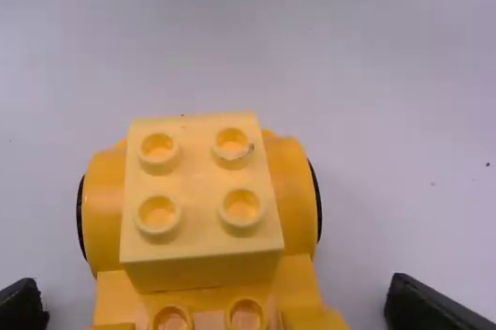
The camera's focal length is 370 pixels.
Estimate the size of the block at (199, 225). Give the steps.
Physical span: about 4.0 cm
Endpoints: (192, 116), (204, 287)
Span in pixels = sqrt((204 - 192)^2 + (287 - 116)^2) = 171 px
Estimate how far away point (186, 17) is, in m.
0.185
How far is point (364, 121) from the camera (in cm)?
14.1
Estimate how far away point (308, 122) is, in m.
0.141
